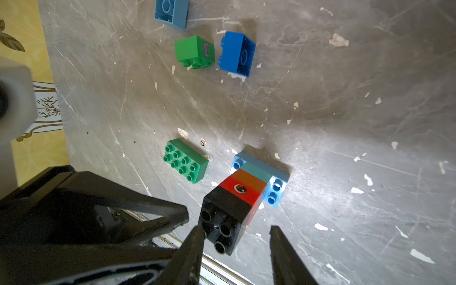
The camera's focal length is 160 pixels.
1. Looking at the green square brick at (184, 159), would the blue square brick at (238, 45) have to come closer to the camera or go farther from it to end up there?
Farther
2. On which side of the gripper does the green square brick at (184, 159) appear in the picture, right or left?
Left
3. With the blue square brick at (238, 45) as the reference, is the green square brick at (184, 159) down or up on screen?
Down
